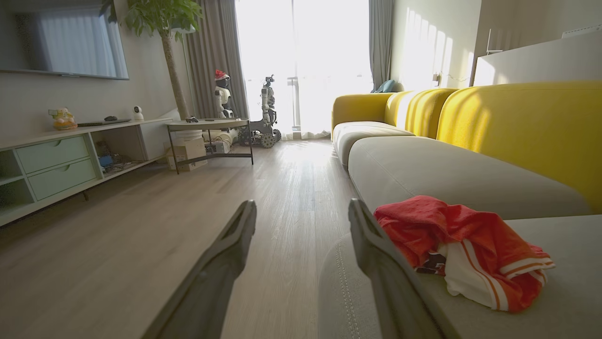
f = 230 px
How far is the spot at pixel x=541, y=122 from where the picture was taken?
Answer: Approximately 3 feet.
Find the potted tree. Give the pixel, then the depth in feet.
Answer: x=165, y=28, 8 feet
Find the sideboard and give the pixel.
Answer: x=56, y=160
At what distance from the camera does the spot at pixel x=433, y=106 appear?
Answer: Estimated at 6 feet.
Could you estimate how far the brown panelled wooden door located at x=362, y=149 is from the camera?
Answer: I can't find the brown panelled wooden door in this picture.
